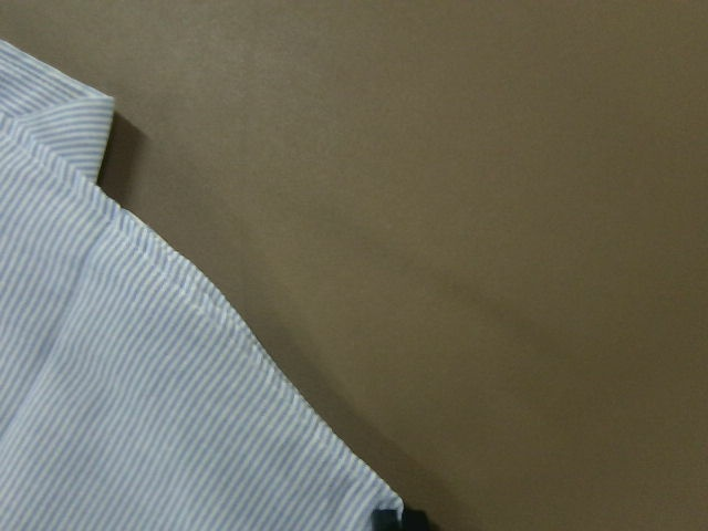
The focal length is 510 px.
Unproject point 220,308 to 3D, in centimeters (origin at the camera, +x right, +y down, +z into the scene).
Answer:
(-4.2, 1.4, 15.9)

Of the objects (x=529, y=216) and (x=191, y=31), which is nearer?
(x=529, y=216)

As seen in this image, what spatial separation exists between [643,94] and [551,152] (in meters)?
0.035

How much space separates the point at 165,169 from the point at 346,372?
0.093m

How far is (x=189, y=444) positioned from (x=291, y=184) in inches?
3.45

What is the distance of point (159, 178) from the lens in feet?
0.582

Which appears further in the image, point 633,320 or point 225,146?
point 225,146

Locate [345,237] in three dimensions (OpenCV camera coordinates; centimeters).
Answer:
(-0.3, -0.9, 16.7)

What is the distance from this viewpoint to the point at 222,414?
15.2 centimetres

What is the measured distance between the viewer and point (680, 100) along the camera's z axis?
0.530 feet

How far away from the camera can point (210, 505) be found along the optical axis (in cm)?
15.1

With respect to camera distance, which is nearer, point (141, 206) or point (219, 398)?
point (219, 398)

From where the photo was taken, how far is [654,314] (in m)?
0.154

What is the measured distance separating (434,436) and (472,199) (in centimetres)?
7.5

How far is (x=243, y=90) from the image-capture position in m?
0.178

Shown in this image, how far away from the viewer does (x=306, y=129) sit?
174 millimetres

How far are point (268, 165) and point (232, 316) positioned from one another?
5.3 cm

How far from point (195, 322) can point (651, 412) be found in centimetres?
13.8

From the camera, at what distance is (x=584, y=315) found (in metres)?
0.156

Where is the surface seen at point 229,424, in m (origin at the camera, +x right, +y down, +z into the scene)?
(-0.037, 0.048, 0.152)

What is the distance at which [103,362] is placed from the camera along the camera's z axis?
0.520ft
